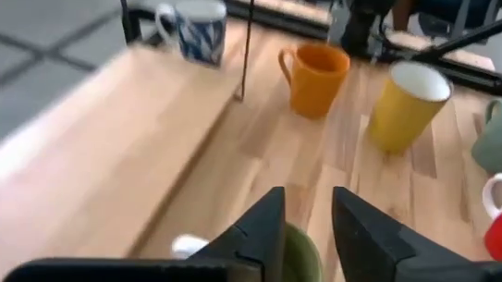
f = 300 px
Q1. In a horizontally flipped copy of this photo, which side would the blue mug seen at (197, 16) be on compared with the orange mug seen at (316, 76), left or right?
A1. right

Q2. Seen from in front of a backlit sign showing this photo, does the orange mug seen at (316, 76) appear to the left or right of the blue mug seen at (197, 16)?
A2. right

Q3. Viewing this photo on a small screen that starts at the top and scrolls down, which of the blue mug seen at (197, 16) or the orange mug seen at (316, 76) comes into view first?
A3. the blue mug

